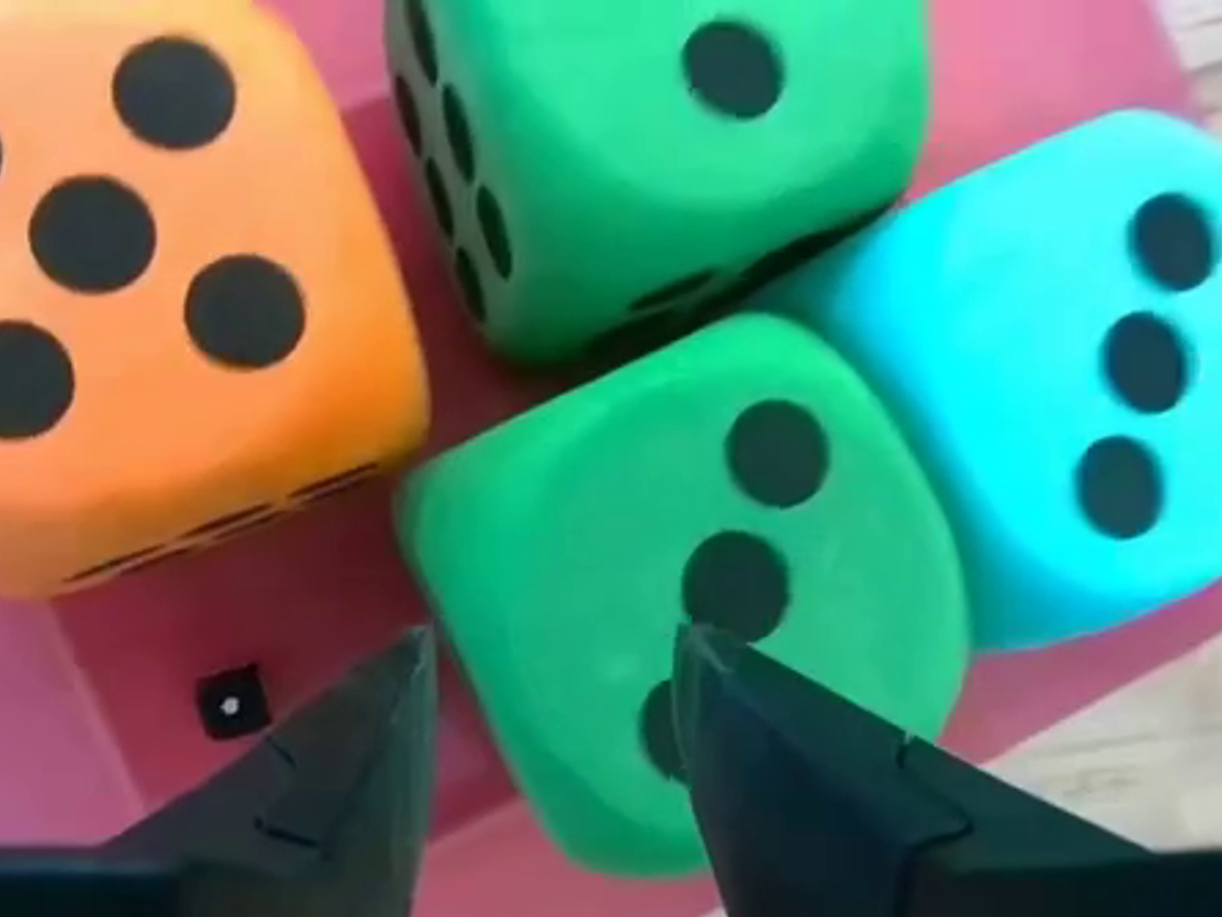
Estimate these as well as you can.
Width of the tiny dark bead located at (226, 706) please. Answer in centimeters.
1.5 cm
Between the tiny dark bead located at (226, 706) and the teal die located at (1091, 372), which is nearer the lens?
The teal die
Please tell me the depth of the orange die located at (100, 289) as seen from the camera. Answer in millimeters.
121 mm
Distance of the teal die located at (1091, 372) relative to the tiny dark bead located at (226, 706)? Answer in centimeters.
17.9 cm
